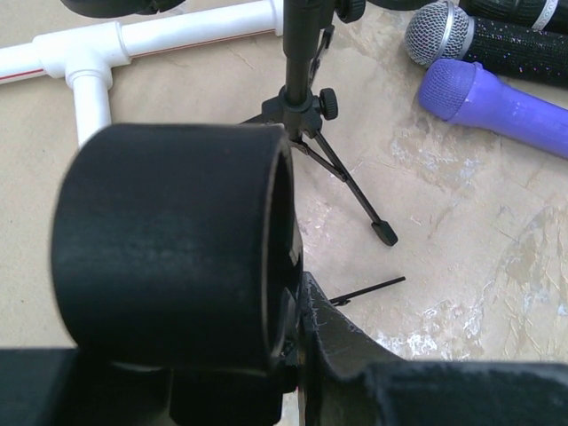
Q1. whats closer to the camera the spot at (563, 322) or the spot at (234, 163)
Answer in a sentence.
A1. It's the spot at (234, 163).

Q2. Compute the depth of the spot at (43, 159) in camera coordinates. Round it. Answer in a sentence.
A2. It's roughly 0.31 m from the lens.

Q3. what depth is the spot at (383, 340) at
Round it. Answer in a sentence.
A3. That's 0.28 m.

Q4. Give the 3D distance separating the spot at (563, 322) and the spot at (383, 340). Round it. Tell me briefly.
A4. Looks like 0.14 m.

